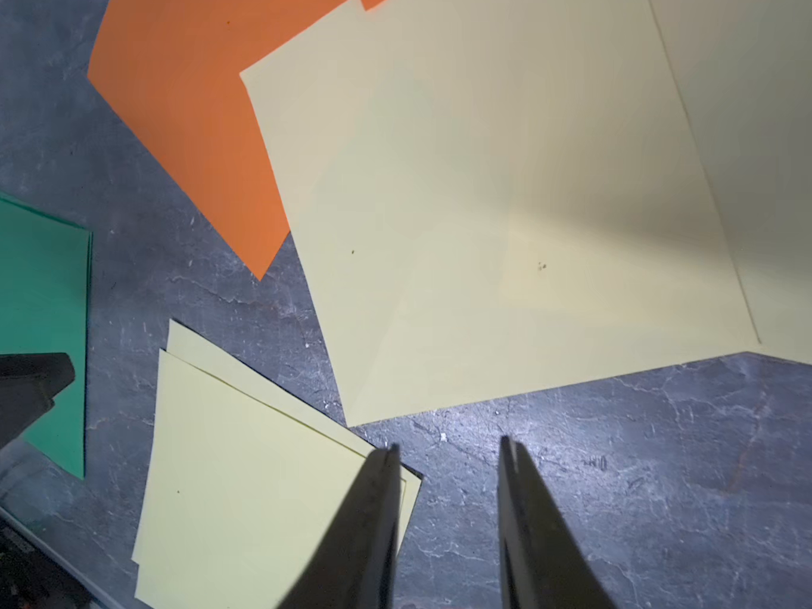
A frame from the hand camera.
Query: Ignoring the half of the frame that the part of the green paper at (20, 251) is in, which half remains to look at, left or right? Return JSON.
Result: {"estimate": "right"}
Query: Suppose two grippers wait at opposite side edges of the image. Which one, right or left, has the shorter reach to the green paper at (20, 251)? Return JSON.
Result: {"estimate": "left"}
